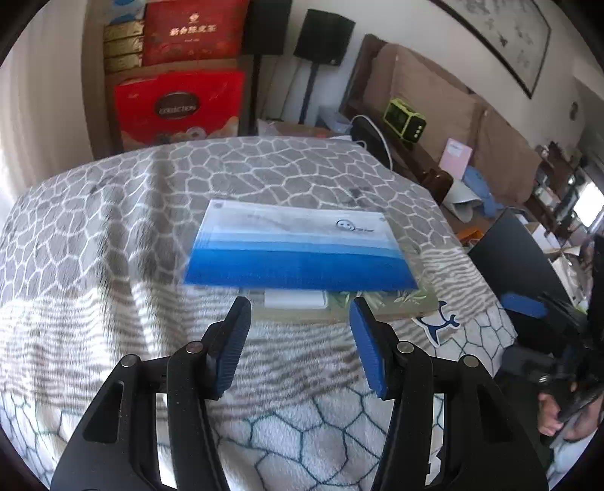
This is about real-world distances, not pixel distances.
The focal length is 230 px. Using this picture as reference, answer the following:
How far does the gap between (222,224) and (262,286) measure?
2.57 inches

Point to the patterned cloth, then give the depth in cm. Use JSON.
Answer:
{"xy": [113, 211], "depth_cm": 16.5}

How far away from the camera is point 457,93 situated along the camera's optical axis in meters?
0.738

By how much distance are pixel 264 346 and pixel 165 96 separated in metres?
0.563

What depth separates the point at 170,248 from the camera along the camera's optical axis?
0.521 ft

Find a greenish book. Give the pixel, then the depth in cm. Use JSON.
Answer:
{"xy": [396, 302], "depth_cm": 16.8}

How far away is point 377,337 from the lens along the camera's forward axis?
8.2 centimetres

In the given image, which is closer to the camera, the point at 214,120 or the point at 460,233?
the point at 460,233

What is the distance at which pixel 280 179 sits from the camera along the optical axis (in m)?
0.245

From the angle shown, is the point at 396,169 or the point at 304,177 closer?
the point at 304,177

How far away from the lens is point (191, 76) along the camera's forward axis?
0.388 metres

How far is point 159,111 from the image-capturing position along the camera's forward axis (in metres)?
0.416

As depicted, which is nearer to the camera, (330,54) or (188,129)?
(188,129)

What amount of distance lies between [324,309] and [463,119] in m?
1.168

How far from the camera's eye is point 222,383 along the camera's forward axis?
6.7 centimetres

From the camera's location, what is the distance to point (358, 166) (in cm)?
31.2

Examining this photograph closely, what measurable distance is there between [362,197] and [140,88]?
0.535m

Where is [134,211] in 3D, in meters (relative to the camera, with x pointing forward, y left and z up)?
(0.167, 0.146, 0.028)

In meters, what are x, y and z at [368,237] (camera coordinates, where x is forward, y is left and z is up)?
(0.201, -0.061, 0.006)

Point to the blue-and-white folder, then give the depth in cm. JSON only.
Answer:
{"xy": [298, 250], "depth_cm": 17.8}
